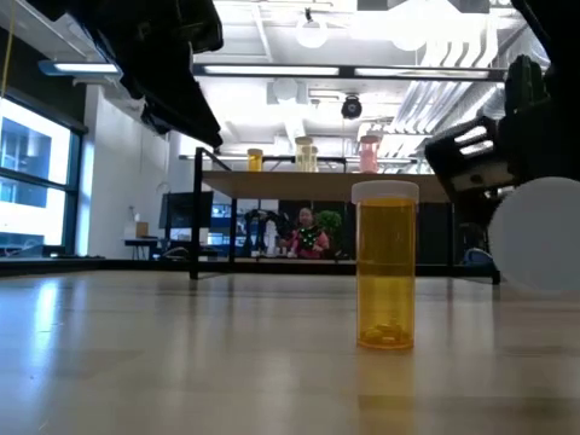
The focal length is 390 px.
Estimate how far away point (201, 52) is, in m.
0.415
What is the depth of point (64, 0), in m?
0.360
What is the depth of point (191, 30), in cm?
38.0
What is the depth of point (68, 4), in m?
0.360
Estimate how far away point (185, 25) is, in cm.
36.8
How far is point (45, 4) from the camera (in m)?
0.372
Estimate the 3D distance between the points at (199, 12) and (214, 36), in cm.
3.1
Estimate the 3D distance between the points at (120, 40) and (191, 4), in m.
0.090
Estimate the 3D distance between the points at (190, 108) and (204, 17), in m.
0.094
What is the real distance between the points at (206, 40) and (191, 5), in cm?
3.6
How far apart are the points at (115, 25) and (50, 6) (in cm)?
16.1
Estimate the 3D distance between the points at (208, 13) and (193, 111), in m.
0.101
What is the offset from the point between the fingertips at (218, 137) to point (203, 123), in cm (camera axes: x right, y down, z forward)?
-0.7, -0.8, -2.2
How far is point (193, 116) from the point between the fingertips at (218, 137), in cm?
3.2
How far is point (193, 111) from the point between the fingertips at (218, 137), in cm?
3.4
